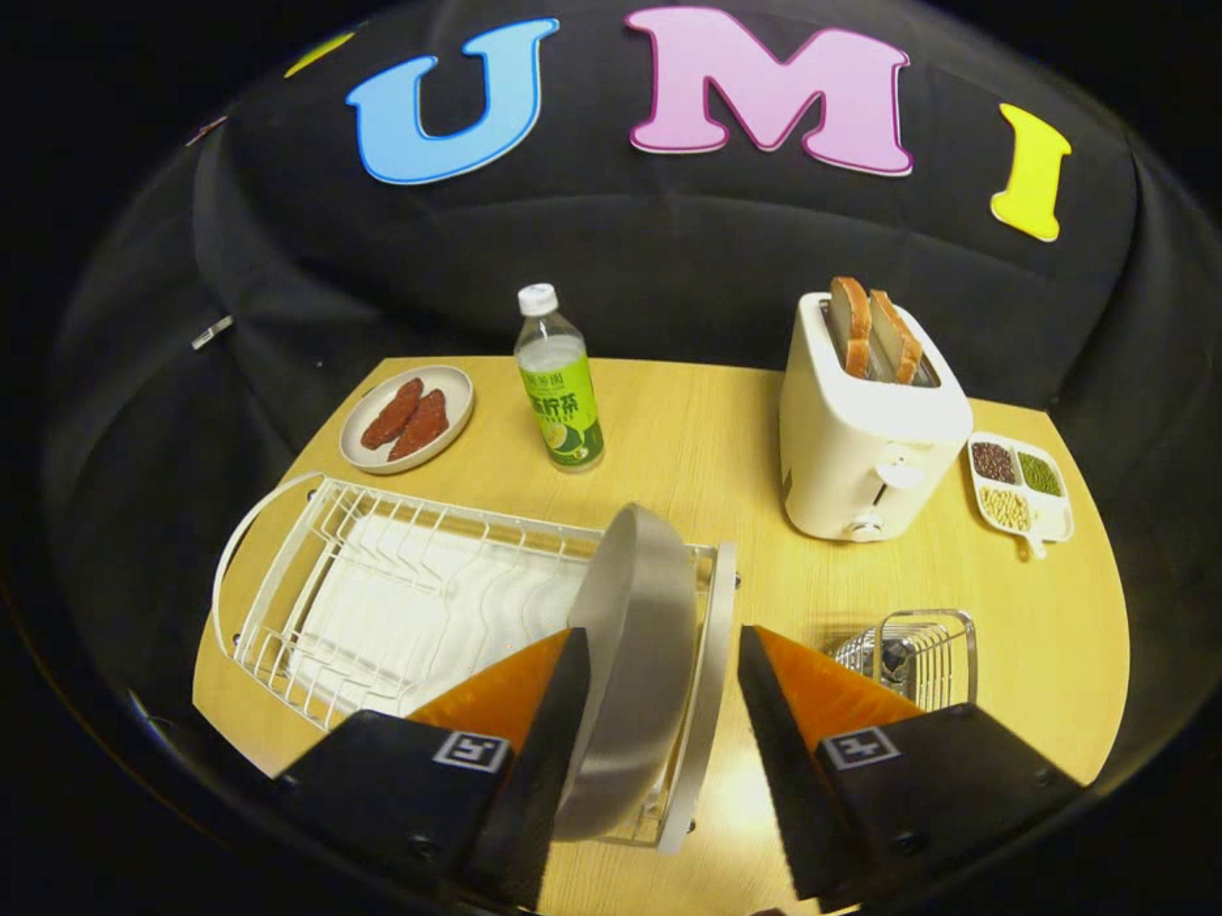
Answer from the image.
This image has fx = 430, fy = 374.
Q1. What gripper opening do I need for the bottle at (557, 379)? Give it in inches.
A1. I'd say 2.1in.

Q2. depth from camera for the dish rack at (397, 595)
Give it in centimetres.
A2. Roughly 30.9cm from the viewpoint.

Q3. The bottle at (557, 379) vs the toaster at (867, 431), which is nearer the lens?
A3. the toaster

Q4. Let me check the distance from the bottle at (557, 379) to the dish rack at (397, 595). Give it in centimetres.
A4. About 26.0cm.

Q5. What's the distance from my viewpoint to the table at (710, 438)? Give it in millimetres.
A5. Close to 459mm.

